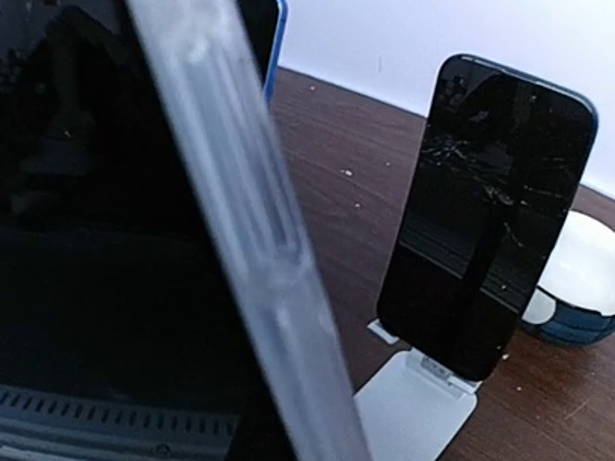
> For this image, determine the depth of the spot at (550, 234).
The picture puts the spot at (550, 234) at a depth of 19.3 cm.
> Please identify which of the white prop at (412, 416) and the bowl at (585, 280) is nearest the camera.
The nearer to the camera, of the white prop at (412, 416) and the bowl at (585, 280), is the white prop.
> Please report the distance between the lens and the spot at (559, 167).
The spot at (559, 167) sits 18.3 cm from the camera.
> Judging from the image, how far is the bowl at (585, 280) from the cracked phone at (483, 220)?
The real-world distance between the bowl at (585, 280) and the cracked phone at (483, 220) is approximately 21.9 cm.
